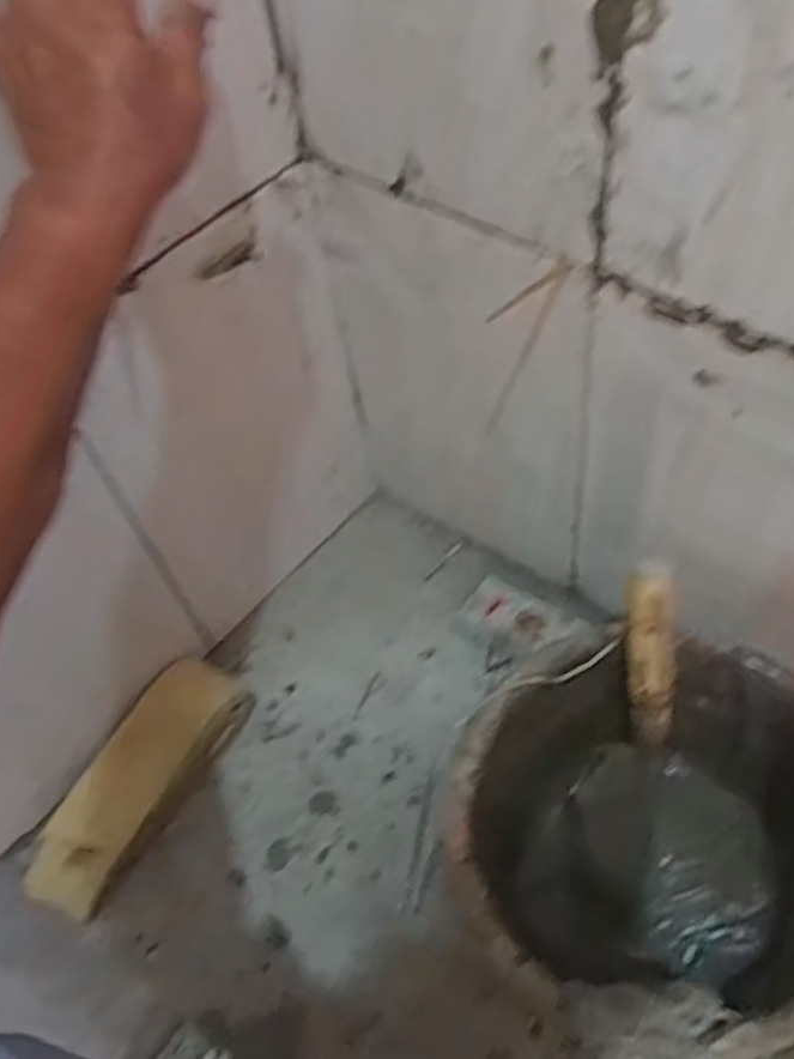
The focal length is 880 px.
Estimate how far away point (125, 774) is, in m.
0.745
